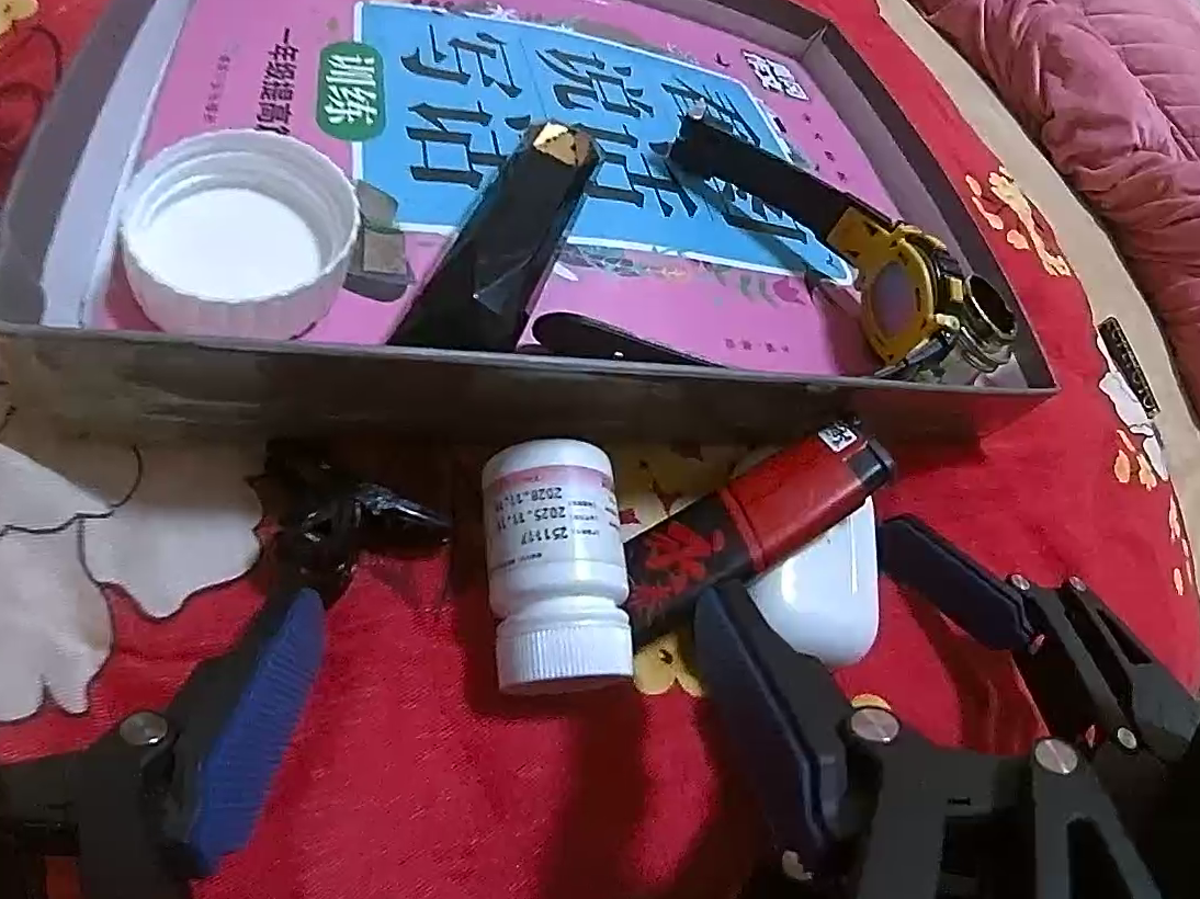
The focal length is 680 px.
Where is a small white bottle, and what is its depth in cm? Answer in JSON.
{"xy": [554, 550], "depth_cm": 12.1}
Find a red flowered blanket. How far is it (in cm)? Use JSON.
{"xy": [487, 873], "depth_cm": 10.3}
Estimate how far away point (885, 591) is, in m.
0.168
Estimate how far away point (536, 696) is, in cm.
12.6
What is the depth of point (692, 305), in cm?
17.8
